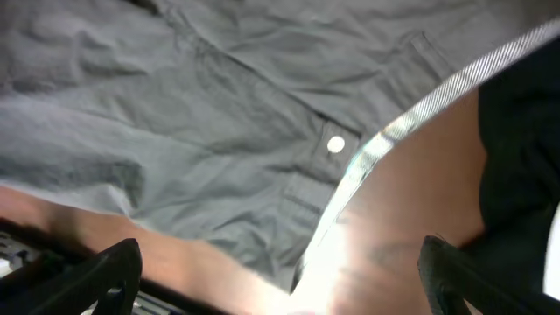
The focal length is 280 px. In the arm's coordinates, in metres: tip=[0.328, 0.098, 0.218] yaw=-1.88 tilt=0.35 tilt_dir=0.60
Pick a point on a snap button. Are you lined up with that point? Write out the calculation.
Snap button: at (336, 143)
Where the gripper would land: (336, 145)
Gap right in the picture ≈ -0.001 m
Gap up in the picture ≈ 0.002 m
Picture right, in the arm's axes = (cos(yaw), sin(yaw)) = (cos(-1.88), sin(-1.88)) = (-0.304, -0.953)
Picture up, in the arm's axes = (-sin(yaw), cos(yaw)) = (0.953, -0.304)
Move = gap right × picture right + gap up × picture up = -0.001 × (-0.304, -0.953) + 0.002 × (0.953, -0.304) = (0.002, 0.000) m
New position = tip + move = (0.328, 0.098) + (0.002, 0.000) = (0.330, 0.098) m
Length of the move = √(0.002² + 0.000²) = 0.002 m
Lined up (within 0.02 m)? 0.002 < 0.02, so yes
